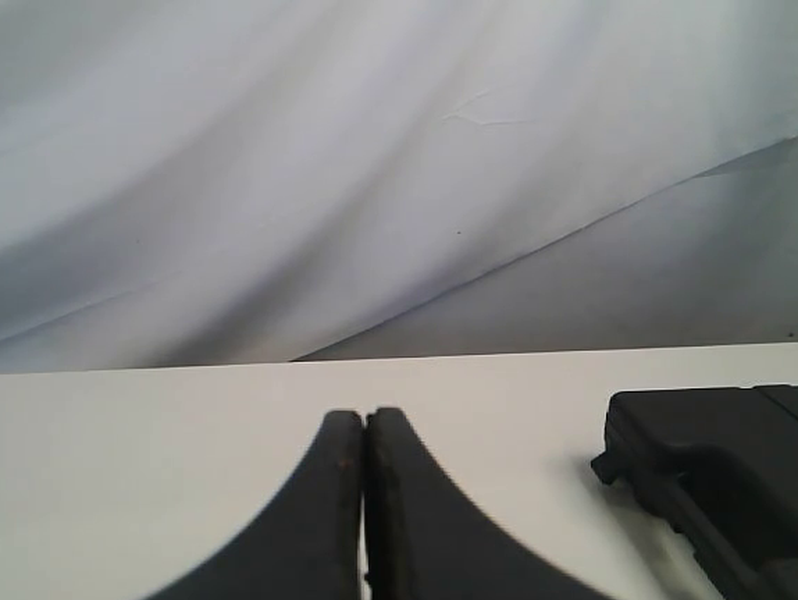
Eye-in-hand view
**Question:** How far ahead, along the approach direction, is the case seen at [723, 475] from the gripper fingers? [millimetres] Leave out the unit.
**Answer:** 270

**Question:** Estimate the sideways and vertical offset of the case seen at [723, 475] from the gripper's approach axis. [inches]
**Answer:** 9.0 to the right; 7.2 down

